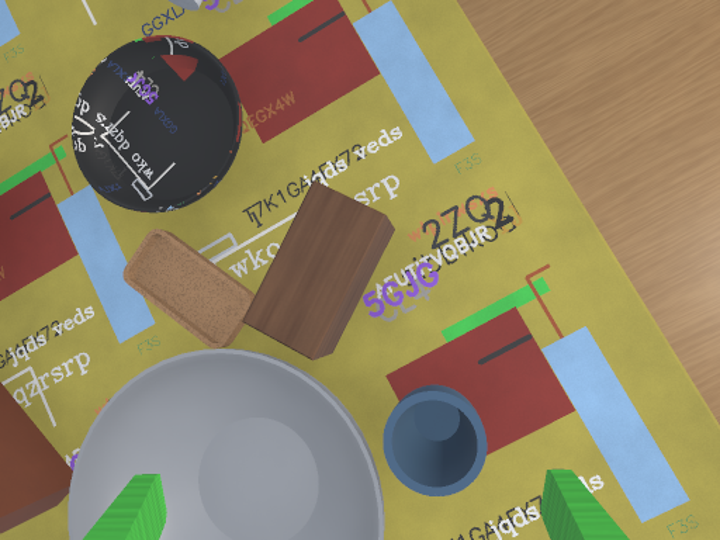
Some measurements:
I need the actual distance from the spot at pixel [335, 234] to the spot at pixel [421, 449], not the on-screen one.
120 millimetres
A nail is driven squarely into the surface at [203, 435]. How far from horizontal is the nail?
59°
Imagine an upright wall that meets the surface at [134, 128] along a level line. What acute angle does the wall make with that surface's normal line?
0°
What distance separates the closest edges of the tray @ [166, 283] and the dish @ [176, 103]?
10 millimetres
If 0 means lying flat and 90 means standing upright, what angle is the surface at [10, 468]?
90°
